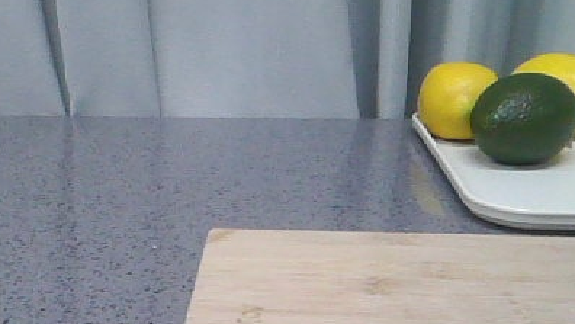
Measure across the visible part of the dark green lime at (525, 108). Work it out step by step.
Actual span ≈ 6.5 cm
Edges: (525, 73), (525, 164)
Span in the image = 164 − 73 = 91 px
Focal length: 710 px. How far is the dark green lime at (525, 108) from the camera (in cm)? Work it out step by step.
Distance from the camera = focal length × actual span ÷ span in the image = 710 × 6.5 ÷ 91 = 50.7 cm
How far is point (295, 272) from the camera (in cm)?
32.9
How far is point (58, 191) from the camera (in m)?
0.49
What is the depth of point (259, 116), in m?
0.69
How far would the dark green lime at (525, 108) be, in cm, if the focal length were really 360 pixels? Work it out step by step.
Distance from the camera = focal length × actual span ÷ span in the image = 360 × 6.5 ÷ 91 = 25.7 cm
